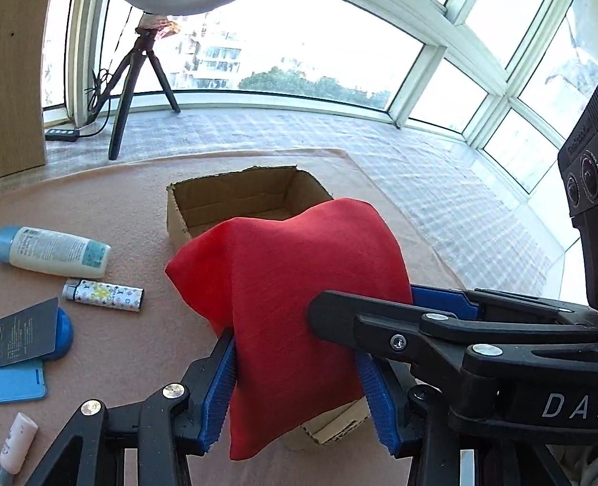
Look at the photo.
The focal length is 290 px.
which one is more distant the lighter at x=103, y=295 or the spot at x=318, y=104
Use a full sentence. Of the pair the lighter at x=103, y=295 and the spot at x=318, y=104, the one farther out is the spot at x=318, y=104.
Report the depth value at the pink mat at x=117, y=200. No need to be exact. Use a full sentence. The distance from the camera to the pink mat at x=117, y=200 is 12 inches.
In this picture, how far from the camera is the spot at x=144, y=384? No need to be exact. Use a full sentence. The depth of the spot at x=144, y=384 is 8 inches.
Quick one: depth of the lotion bottle at x=53, y=259? No need to be exact. Use a full sentence. The distance from the camera to the lotion bottle at x=53, y=259 is 8 inches.
Quick one: depth of the spot at x=321, y=232? No need to be exact. Use a full sentence. The distance between the camera and the spot at x=321, y=232 comes out to 5 inches.
Work out which of the spot at x=374, y=461 and the spot at x=289, y=59 is closer to the camera. Use a full sentence. Between the spot at x=374, y=461 and the spot at x=289, y=59, the one closer to the camera is the spot at x=374, y=461.
how far apart the lighter at x=103, y=295 and the pink mat at x=117, y=200
No need to be exact. Use a full sentence. The 3D distance between the lighter at x=103, y=295 and the pink mat at x=117, y=200 comes to 5 inches.
